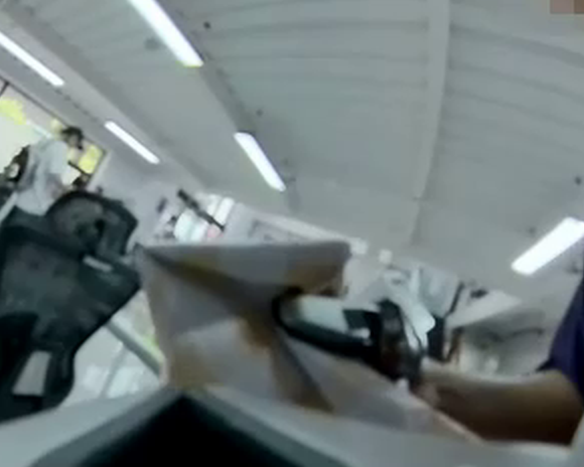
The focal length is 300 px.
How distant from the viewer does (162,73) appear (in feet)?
9.10

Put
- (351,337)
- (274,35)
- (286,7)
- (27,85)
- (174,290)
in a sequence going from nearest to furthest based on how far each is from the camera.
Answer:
1. (174,290)
2. (351,337)
3. (286,7)
4. (274,35)
5. (27,85)

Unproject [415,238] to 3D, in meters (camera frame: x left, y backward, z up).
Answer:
(-1.766, -4.512, -0.067)

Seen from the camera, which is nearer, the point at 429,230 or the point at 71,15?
the point at 71,15

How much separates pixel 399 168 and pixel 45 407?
326.6 centimetres

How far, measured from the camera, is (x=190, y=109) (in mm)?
3339

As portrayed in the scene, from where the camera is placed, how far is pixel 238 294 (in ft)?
0.66

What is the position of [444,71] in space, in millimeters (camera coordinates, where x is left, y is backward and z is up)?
(-913, -1677, 893)

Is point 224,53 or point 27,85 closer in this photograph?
point 224,53

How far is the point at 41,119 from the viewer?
3282mm

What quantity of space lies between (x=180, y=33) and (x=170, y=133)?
264.7 cm

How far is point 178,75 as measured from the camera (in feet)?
9.03

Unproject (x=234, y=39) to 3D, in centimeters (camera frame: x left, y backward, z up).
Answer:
(35.4, -214.6, 152.5)

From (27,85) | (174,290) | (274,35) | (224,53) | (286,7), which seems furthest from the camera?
(27,85)

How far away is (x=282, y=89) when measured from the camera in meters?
2.58

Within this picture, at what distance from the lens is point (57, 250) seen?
599 millimetres

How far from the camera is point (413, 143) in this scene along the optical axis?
106.07 inches

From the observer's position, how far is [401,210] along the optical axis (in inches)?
153.51

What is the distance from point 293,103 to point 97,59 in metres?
2.31

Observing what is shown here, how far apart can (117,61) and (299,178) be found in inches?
105.54

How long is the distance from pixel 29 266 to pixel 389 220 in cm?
421.6

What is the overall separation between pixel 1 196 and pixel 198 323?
2.58m

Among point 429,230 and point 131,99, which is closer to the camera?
point 131,99
